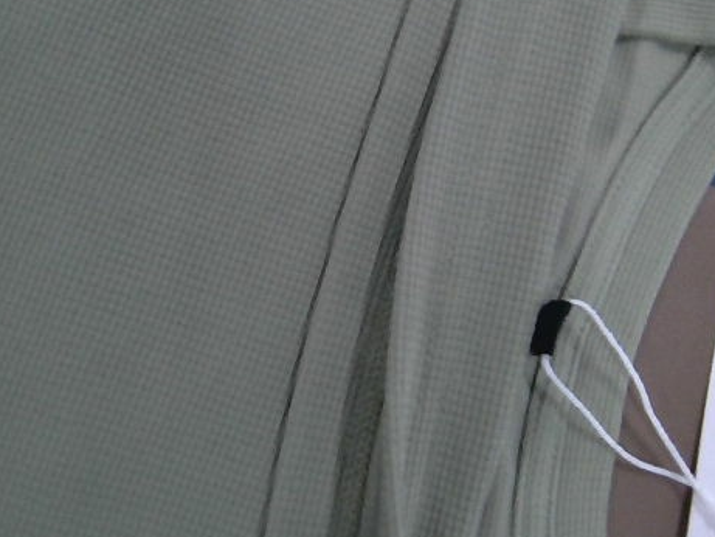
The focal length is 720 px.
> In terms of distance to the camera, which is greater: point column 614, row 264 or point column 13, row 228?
point column 614, row 264
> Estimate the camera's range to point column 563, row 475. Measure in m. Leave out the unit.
0.191
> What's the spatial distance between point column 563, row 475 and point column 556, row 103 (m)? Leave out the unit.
0.097
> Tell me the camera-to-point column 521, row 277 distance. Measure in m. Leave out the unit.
0.186
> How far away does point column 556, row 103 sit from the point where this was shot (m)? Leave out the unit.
0.191
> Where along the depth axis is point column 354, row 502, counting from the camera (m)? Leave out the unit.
0.177
